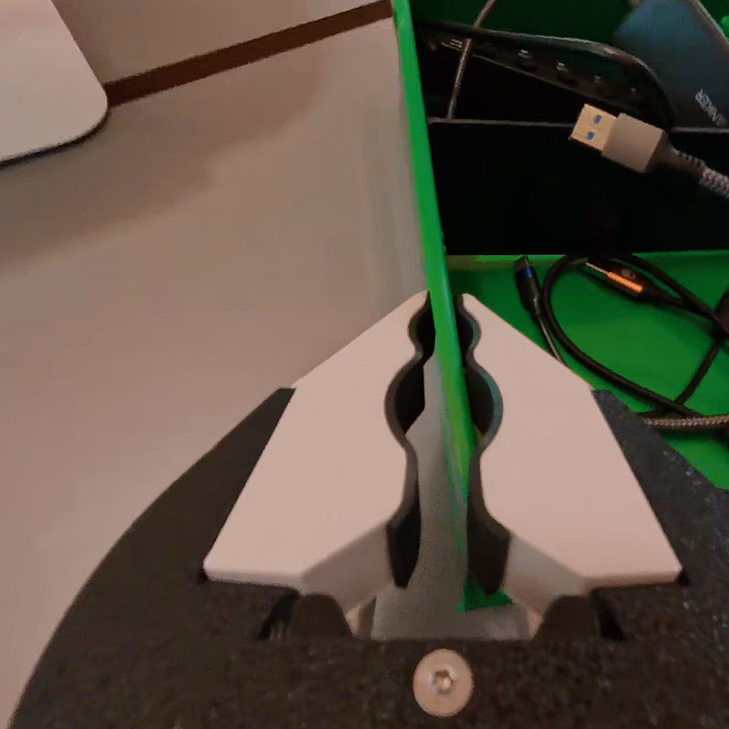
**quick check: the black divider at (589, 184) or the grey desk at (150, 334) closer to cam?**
the black divider

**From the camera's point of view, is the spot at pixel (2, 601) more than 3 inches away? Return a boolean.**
true

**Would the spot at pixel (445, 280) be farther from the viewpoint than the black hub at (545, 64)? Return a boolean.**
false

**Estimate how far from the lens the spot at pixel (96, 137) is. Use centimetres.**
approximately 28.0 centimetres

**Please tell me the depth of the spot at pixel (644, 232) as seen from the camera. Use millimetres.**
approximately 211 millimetres

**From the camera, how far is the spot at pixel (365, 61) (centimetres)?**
approximately 30.8 centimetres

